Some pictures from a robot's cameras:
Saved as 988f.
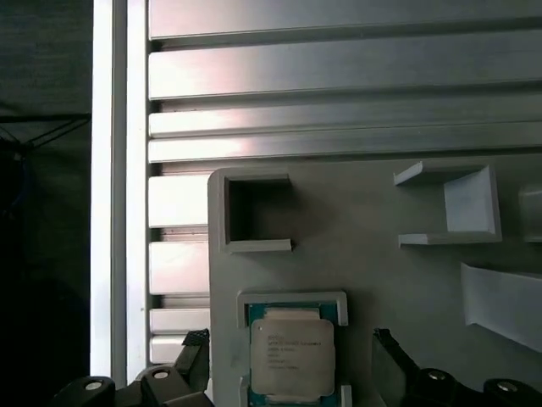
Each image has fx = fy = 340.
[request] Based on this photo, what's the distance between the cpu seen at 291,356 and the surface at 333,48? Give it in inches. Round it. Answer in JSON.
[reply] {"answer_in": 7}
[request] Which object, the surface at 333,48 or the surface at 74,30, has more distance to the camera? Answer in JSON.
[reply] {"answer": "surface at 74,30"}
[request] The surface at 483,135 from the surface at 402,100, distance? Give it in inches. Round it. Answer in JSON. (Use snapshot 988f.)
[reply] {"answer_in": 2}
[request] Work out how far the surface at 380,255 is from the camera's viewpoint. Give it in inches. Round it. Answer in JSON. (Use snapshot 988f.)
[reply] {"answer_in": 7}
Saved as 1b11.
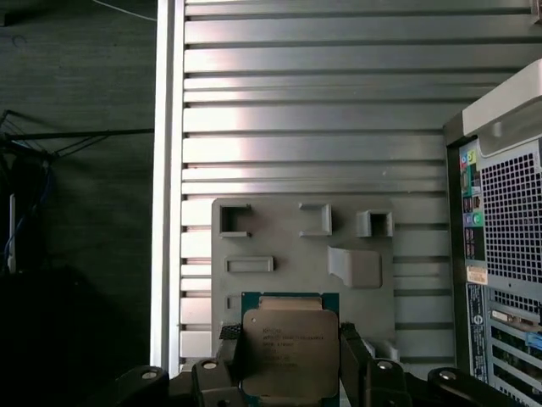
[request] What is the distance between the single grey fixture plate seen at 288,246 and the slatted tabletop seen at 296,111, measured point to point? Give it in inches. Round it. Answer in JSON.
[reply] {"answer_in": 7}
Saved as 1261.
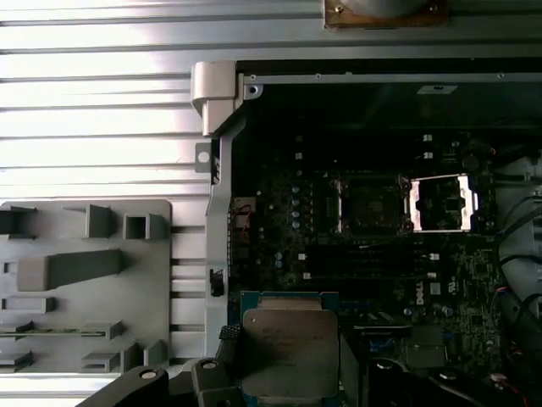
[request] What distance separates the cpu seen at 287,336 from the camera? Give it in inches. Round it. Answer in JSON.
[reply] {"answer_in": 6}
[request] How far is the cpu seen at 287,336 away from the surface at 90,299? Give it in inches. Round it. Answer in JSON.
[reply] {"answer_in": 14}
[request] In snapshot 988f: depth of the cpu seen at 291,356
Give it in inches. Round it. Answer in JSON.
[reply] {"answer_in": 7}
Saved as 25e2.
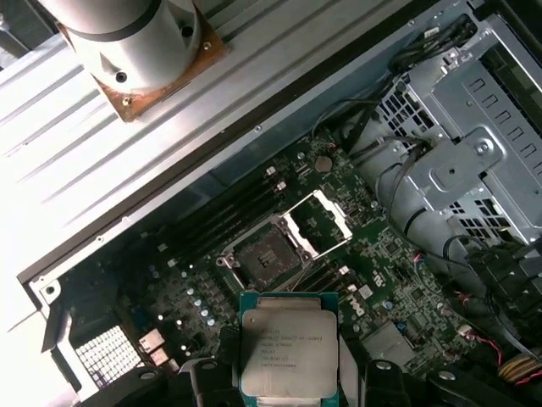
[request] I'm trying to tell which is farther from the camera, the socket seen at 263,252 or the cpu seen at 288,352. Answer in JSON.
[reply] {"answer": "socket"}
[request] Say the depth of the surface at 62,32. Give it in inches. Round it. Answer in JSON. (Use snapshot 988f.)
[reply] {"answer_in": 45}
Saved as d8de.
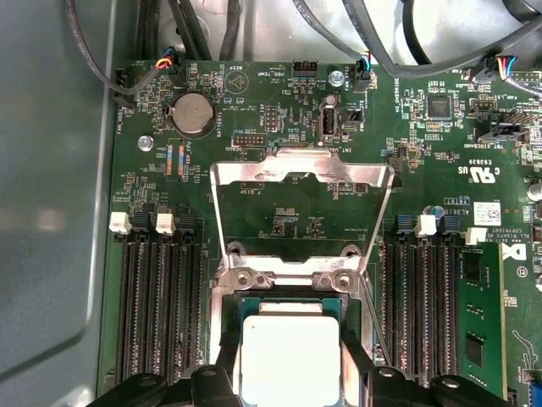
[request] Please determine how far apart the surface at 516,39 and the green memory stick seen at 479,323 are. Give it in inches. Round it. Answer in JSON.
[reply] {"answer_in": 5}
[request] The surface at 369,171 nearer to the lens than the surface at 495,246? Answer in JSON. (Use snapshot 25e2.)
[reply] {"answer": false}
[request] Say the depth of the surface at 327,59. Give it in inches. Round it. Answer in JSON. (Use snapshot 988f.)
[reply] {"answer_in": 8}
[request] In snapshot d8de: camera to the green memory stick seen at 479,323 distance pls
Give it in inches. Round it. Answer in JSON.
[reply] {"answer_in": 5}
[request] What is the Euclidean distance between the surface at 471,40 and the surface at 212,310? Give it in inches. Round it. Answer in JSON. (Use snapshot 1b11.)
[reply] {"answer_in": 19}
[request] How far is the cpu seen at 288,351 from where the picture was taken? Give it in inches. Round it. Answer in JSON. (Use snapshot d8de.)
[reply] {"answer_in": 6}
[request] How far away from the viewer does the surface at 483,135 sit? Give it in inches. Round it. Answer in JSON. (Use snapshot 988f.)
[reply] {"answer_in": 8}
